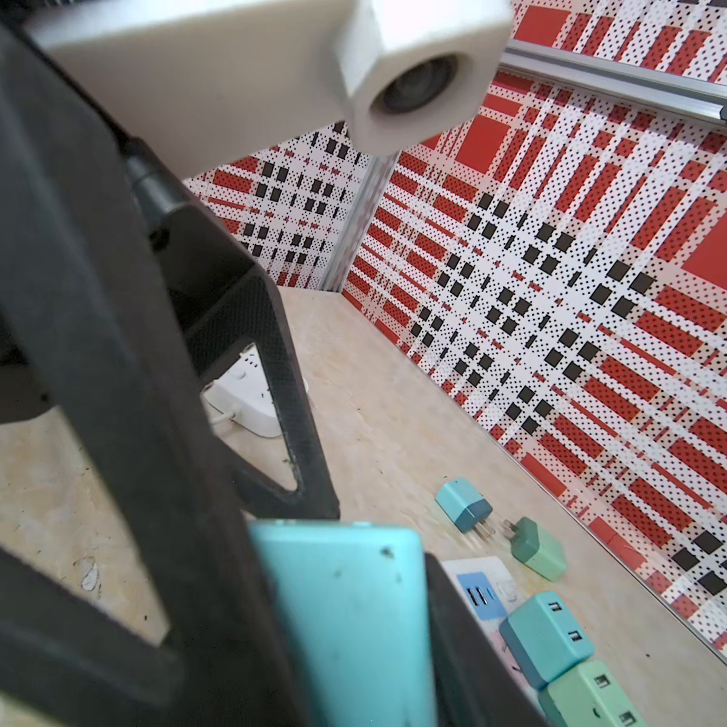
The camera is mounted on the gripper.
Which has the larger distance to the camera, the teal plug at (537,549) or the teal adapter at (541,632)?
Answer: My answer is the teal plug.
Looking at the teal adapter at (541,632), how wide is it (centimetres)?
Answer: Something like 4.9 centimetres.
